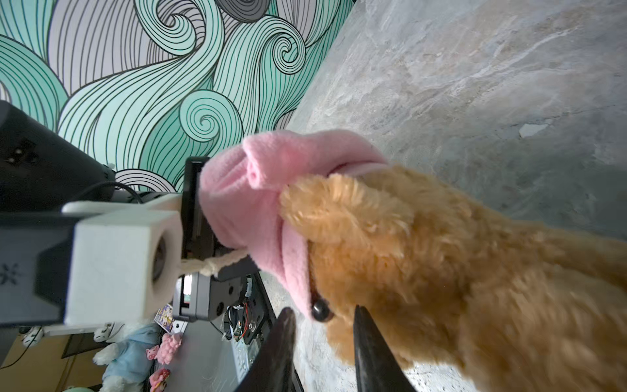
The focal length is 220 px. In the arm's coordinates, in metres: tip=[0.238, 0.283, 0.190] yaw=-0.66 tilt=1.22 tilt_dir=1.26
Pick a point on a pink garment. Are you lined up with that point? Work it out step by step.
Pink garment: at (245, 176)
Going straight down, the gripper lands at: (343, 322)
Error right in the picture ≈ -0.015 m
Error up in the picture ≈ 0.058 m
Picture right, in the arm's axes = (cos(yaw), sin(yaw)) = (cos(-0.66), sin(-0.66)) = (0.790, -0.613)
Picture up, in the arm's axes = (-sin(yaw), cos(yaw)) = (0.613, 0.790)
Move = error right · picture right + error up · picture up = -0.015 · (0.790, -0.613) + 0.058 · (0.613, 0.790) = (0.024, 0.055) m
Target = tip + move = (0.238, 0.283) + (0.024, 0.055) = (0.262, 0.338) m
Length of the move = √(0.024² + 0.055²) = 0.060 m
Lined up (within 0.02 m)? 0.060 ≥ 0.02, so no
